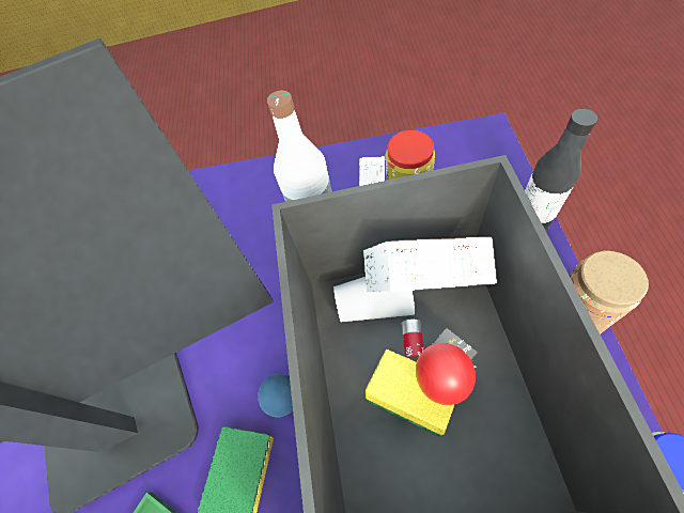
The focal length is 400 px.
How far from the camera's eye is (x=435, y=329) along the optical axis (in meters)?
0.623

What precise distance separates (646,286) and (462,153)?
0.418 meters

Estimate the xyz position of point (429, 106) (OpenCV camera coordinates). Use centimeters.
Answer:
(41.6, -71.8, 191.6)

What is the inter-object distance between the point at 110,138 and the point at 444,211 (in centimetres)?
42.4

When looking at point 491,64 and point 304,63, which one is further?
point 304,63

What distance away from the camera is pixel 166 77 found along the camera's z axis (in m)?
2.282

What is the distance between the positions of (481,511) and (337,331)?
0.995ft

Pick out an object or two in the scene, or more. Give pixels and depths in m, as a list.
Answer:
- sponge (405, 394): 0.486 m
- cup (371, 304): 0.588 m
- box (429, 264): 0.493 m
- battery (413, 339): 0.529 m

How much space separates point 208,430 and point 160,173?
0.433 m

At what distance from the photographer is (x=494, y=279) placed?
1.690 feet

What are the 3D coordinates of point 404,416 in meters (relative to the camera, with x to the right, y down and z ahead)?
(0.076, 0.193, 0.485)

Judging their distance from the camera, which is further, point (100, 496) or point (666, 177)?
point (666, 177)

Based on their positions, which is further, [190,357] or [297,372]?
[190,357]

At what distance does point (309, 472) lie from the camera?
1.154ft

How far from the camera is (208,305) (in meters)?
0.472

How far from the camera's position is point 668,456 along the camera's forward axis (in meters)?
0.415

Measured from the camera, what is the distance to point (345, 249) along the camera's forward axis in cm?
61.0

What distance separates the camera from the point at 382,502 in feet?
1.702
